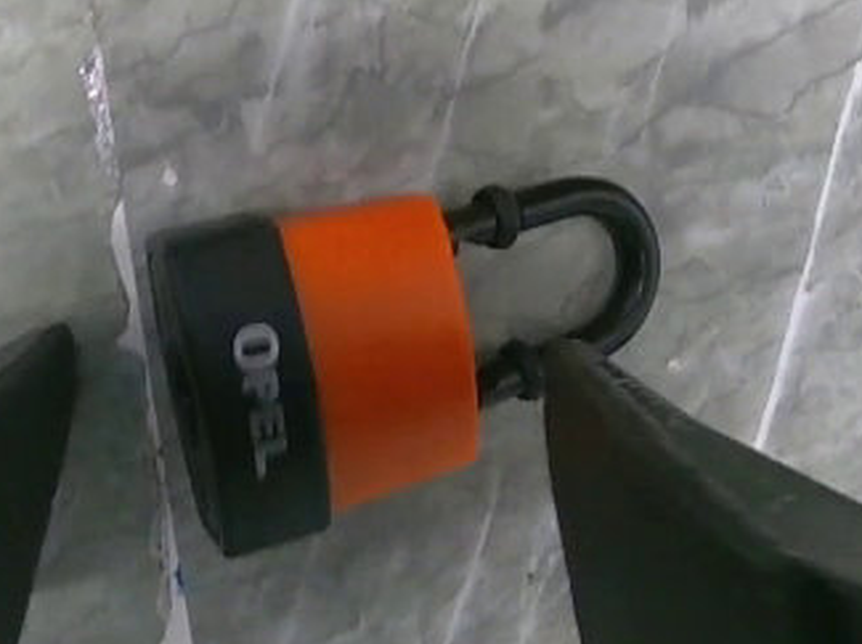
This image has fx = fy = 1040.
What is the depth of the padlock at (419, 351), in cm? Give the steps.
True span ≈ 4.2 cm
Endpoints: (386, 199), (447, 473)
Span in pixels = √((447 - 386)² + (473 - 199)²) = 281 px
Depth = focal length × true span / span in pixels = 1040 × 4.2 / 281 = 15.5 cm
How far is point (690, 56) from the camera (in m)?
0.18
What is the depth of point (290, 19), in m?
0.16
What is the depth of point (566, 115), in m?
0.17
